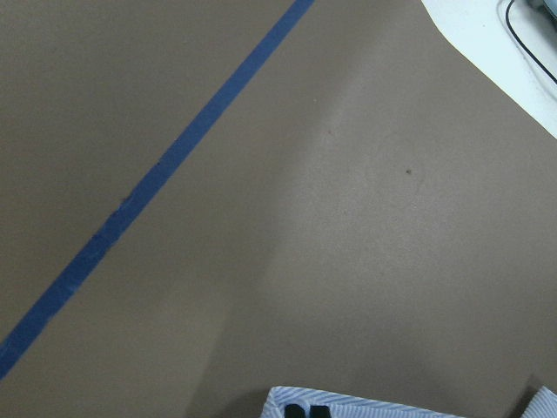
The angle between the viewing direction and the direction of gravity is 24°.
